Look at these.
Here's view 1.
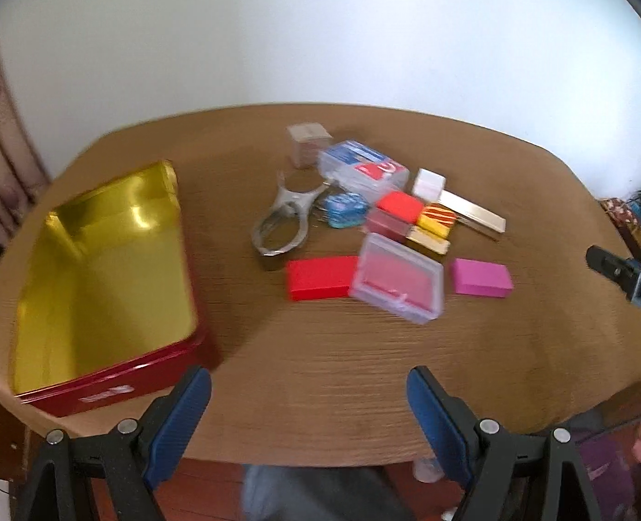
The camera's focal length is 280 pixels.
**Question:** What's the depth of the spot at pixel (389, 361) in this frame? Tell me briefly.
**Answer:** Somewhere near 18.2 centimetres.

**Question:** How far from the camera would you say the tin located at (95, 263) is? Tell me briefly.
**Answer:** Estimated at 22.7 centimetres.

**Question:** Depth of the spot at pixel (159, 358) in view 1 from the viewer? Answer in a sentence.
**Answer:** I'd say 13.3 centimetres.

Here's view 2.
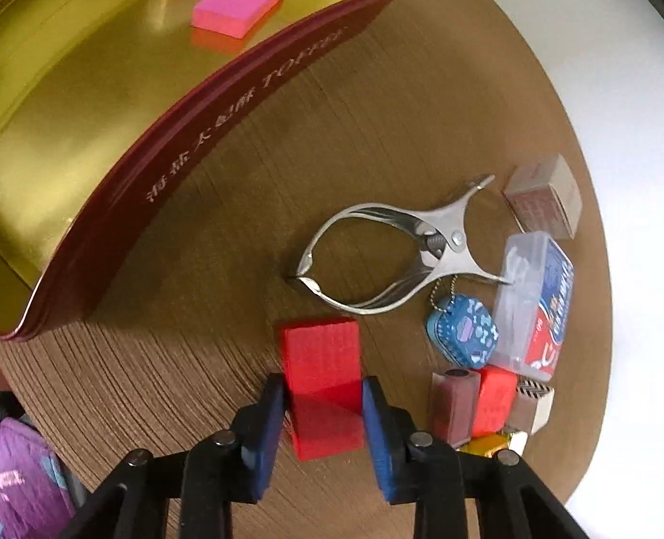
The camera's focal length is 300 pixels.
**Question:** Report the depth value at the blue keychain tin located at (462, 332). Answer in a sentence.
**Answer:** I'd say 13.5 centimetres.

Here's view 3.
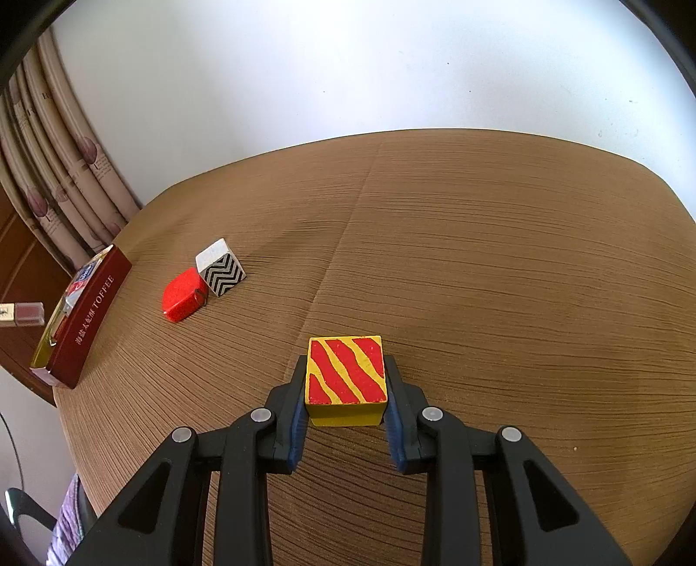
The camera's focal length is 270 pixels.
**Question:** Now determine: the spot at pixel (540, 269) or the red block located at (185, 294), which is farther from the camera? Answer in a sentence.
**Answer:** My answer is the red block located at (185, 294).

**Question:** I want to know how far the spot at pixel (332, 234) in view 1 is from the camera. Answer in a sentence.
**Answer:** I'd estimate 25.4 centimetres.

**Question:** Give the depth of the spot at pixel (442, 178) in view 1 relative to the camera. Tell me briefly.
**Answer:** Approximately 28.0 centimetres.

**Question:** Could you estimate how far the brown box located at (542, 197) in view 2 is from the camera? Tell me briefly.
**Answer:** Looks like 15.4 centimetres.

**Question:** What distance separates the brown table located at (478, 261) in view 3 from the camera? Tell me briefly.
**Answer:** Roughly 15.4 centimetres.

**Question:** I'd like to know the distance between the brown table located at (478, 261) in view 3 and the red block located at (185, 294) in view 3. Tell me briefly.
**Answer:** Straight line: 21.8 centimetres.

